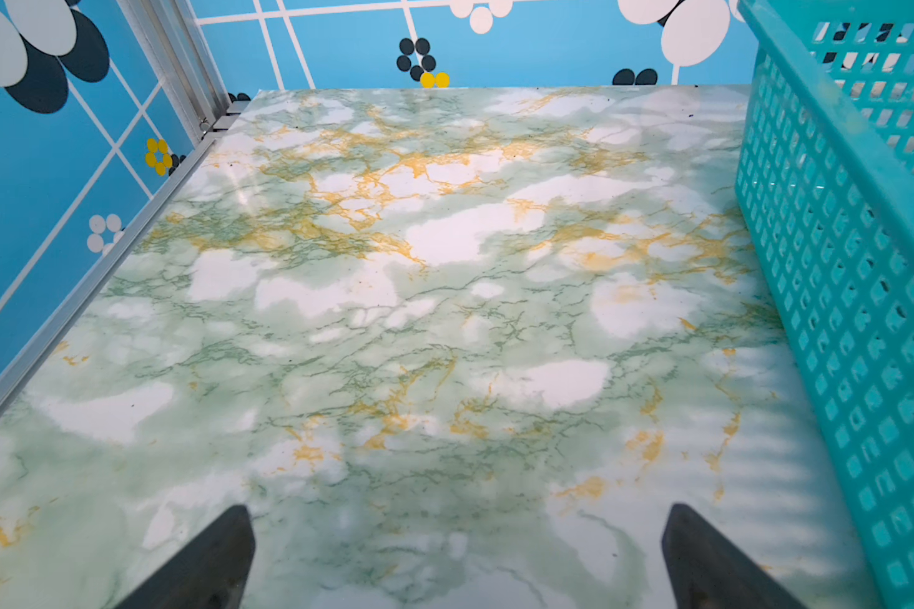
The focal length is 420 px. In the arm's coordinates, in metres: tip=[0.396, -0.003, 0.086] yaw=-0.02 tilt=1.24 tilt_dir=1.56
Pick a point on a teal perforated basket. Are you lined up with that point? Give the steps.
Teal perforated basket: pixel (884, 170)
Going straight down, the gripper lands at: (455, 598)
Error right in the picture ≈ 0.127 m
Error up in the picture ≈ 0.077 m
Picture right, in the arm's axes = (cos(yaw), sin(yaw)) = (cos(-0.02), sin(-0.02)) = (1.000, -0.020)
Picture up, in the arm's axes = (-sin(yaw), cos(yaw)) = (0.020, 1.000)
Move = error right * picture right + error up * picture up = 0.127 * (1.000, -0.020) + 0.077 * (0.020, 1.000) = (0.129, 0.074) m
New position = tip + move = (0.396, -0.003) + (0.129, 0.074) = (0.525, 0.071) m
Distance to move = sqrt(0.129^2 + 0.074^2) = 0.149 m
Lined up (within 0.02 m)? 0.149 >= 0.02, so no
